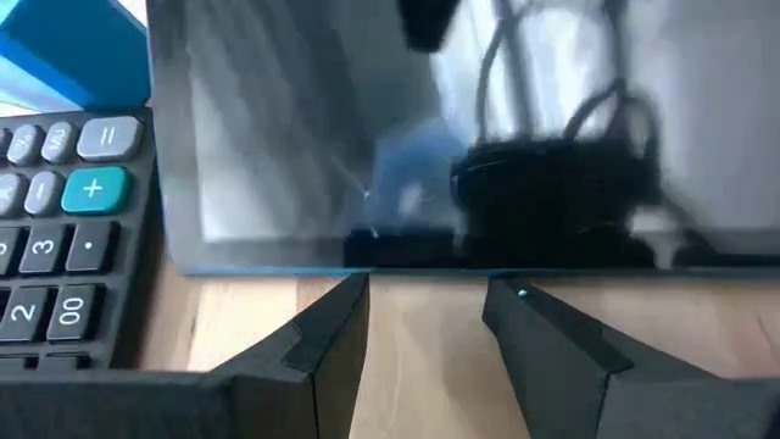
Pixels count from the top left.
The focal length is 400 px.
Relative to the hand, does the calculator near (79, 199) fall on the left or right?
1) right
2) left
2)
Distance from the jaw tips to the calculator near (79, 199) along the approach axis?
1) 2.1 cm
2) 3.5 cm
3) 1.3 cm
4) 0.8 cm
2)
